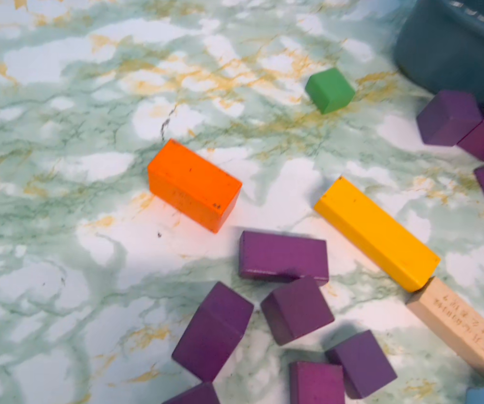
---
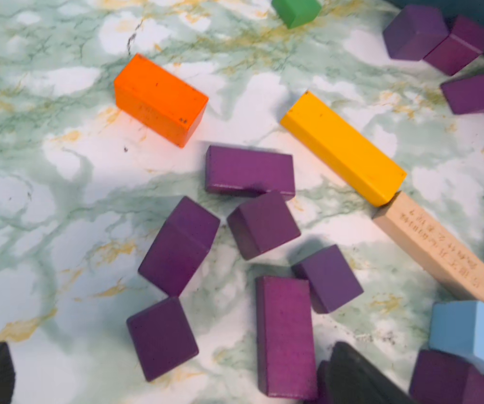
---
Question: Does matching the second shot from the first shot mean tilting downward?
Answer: Yes.

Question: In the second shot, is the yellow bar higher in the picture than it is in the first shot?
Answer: Yes.

